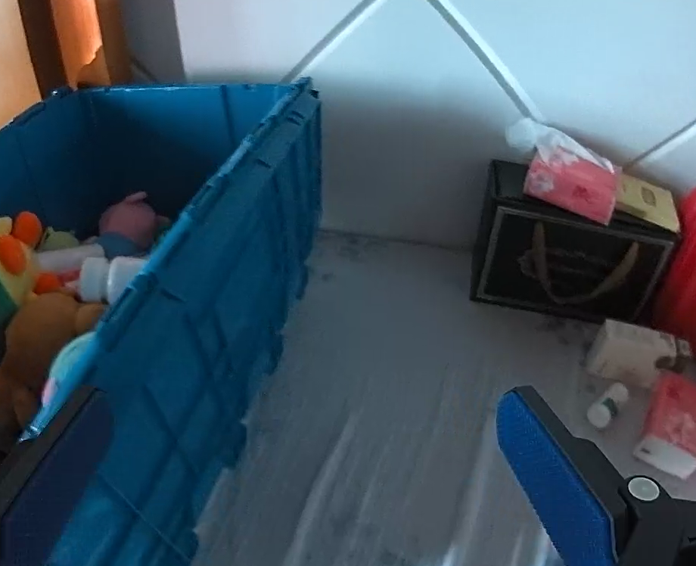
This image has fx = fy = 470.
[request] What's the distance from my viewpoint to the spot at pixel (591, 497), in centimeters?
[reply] roughly 7.4 cm
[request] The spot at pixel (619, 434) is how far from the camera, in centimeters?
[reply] roughly 50.1 cm
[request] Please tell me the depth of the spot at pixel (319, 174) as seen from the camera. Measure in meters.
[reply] roughly 0.576 m
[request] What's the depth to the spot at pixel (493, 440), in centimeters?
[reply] roughly 51.1 cm
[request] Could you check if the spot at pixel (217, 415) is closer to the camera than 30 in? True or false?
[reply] true
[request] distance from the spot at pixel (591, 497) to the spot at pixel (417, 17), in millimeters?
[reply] roughly 617 mm
